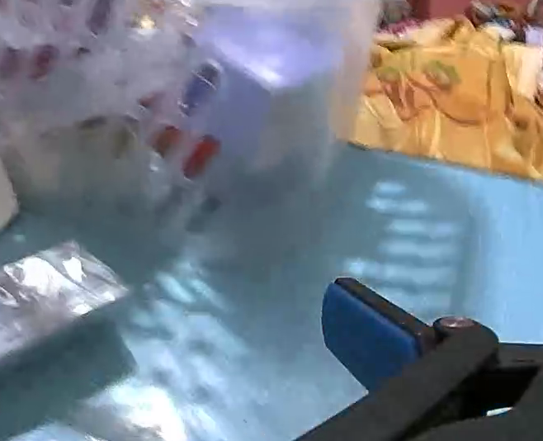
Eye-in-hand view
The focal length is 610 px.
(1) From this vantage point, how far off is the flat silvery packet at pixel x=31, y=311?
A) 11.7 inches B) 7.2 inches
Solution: B) 7.2 inches
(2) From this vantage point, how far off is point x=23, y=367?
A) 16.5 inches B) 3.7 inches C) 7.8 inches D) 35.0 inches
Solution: C) 7.8 inches
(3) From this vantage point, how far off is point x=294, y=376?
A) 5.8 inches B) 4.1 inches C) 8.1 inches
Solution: C) 8.1 inches
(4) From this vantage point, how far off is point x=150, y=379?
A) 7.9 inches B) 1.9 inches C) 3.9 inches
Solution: A) 7.9 inches
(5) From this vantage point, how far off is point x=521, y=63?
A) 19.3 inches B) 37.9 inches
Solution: B) 37.9 inches
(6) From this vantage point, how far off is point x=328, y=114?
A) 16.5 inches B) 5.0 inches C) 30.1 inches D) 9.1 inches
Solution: D) 9.1 inches
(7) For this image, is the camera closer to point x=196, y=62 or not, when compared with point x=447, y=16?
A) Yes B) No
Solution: A) Yes
